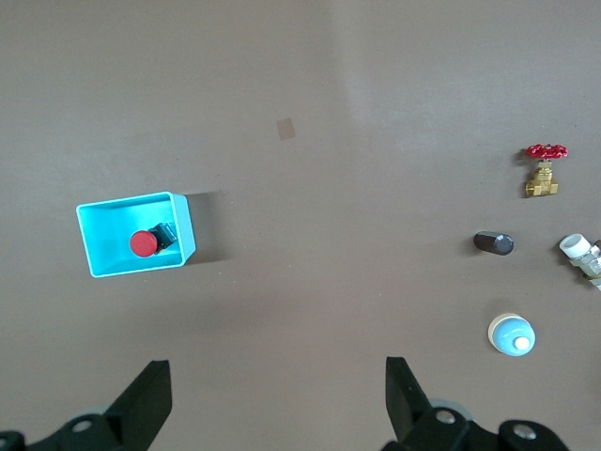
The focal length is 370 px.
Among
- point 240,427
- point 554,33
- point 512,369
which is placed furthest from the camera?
point 240,427

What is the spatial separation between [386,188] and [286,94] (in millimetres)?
208

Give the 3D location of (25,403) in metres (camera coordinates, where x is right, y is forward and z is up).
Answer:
(-0.495, 0.645, -0.310)

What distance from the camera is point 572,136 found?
1.758ft

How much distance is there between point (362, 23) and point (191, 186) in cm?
35.7

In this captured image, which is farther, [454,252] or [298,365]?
[298,365]

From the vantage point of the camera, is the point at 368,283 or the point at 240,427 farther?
the point at 240,427

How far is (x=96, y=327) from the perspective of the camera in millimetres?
618

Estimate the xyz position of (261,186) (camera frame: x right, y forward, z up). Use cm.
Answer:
(-6.6, 57.0, 6.7)

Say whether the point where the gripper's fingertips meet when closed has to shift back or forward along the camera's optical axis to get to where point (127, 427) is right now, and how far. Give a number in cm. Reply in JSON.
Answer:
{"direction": "back", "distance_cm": 4.9}

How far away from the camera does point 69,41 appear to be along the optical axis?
554mm

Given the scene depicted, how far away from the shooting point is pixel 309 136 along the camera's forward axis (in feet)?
1.823

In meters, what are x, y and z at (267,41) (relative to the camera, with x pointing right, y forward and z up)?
(-0.054, 0.539, 0.280)

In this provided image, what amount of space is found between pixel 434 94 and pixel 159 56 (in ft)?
1.375

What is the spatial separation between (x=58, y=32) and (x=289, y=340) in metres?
0.602

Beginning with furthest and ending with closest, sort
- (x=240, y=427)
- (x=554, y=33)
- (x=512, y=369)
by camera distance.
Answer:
(x=240, y=427) > (x=512, y=369) > (x=554, y=33)

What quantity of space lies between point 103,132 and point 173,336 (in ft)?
1.153

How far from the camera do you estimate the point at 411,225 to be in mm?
567

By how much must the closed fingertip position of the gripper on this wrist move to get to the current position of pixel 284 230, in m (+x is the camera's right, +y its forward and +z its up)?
(-0.020, 0.414, 0.060)

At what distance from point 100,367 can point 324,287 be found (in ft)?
1.365

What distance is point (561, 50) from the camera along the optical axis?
52.0 centimetres

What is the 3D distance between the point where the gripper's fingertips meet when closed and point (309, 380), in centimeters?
48.8

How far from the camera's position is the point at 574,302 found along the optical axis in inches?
22.46

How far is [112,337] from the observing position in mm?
619

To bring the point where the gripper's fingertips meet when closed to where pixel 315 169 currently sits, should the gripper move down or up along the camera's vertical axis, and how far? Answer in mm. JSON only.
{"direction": "up", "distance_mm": 155}

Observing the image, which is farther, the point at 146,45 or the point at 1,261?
the point at 1,261

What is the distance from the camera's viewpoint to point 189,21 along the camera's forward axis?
21.29 inches
